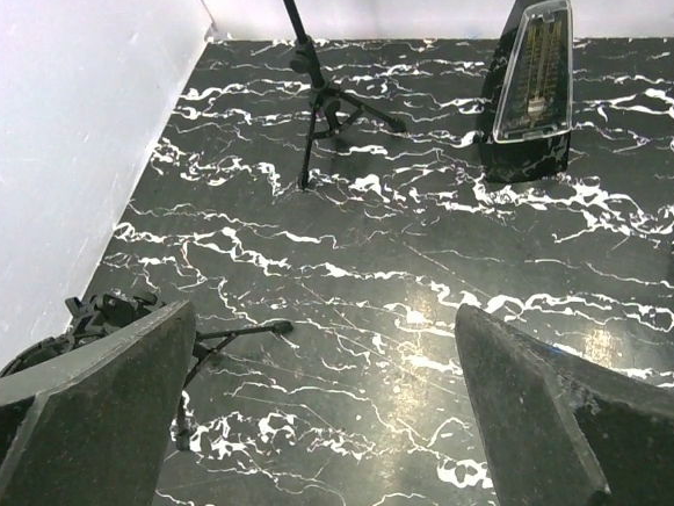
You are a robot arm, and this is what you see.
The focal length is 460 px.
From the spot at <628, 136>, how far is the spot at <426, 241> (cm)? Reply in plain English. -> Close to 26.8cm.
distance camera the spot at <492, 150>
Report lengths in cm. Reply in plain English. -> Maybe 51.8cm.
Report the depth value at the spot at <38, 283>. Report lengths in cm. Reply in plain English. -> Depth: 56.1cm.
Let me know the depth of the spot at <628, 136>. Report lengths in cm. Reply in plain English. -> Looks like 53.6cm.
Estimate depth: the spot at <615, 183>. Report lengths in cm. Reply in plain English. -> The camera is 51.5cm from the spot at <615, 183>.
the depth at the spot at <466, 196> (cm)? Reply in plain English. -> It's roughly 55.0cm from the lens.
